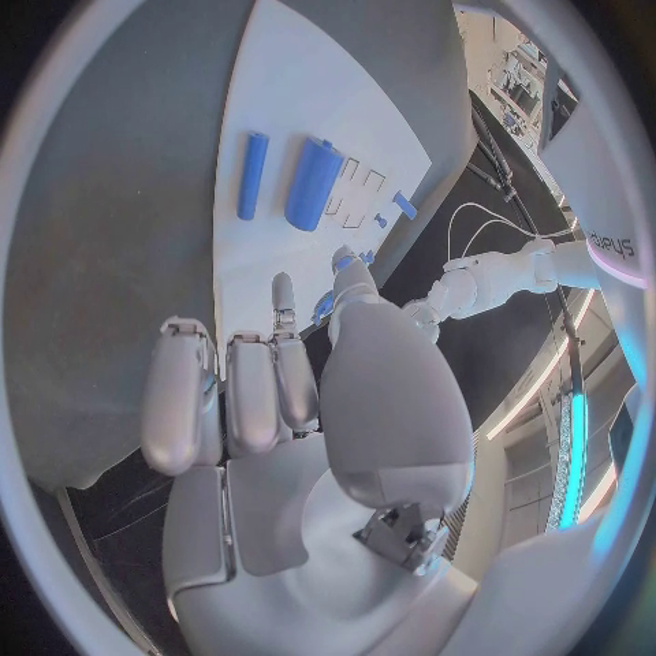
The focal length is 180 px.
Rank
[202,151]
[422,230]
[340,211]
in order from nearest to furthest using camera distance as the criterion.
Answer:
1. [202,151]
2. [340,211]
3. [422,230]

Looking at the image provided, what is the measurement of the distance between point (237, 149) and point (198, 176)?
2.8cm

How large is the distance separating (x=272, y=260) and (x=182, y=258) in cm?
9.8

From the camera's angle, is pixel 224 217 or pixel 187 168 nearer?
pixel 187 168

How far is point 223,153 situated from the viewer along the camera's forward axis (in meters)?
0.086

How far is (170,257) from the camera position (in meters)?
0.107

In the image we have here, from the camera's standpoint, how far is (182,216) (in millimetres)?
97

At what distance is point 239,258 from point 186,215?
6.5 centimetres

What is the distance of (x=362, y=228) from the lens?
284mm

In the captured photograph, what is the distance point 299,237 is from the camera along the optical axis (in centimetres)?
20.0

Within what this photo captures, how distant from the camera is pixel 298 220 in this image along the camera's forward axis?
5.83 inches

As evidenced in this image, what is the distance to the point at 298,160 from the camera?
0.415ft

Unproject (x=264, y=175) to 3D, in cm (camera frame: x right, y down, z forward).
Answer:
(-4.3, -9.1, 11.8)

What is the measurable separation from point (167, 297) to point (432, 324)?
0.457 meters

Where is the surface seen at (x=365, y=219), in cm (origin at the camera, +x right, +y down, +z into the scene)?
(7.0, -13.5, 26.7)

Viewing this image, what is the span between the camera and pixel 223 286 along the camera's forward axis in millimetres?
169

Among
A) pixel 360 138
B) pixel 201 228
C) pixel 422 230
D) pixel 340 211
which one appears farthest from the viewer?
pixel 422 230

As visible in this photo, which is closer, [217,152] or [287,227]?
[217,152]

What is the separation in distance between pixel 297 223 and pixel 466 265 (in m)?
0.394

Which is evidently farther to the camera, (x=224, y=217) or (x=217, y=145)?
(x=224, y=217)

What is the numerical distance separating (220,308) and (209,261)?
2.27 inches

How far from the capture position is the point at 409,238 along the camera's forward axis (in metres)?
0.587

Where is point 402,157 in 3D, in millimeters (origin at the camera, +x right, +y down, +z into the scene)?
(118, -196, 209)
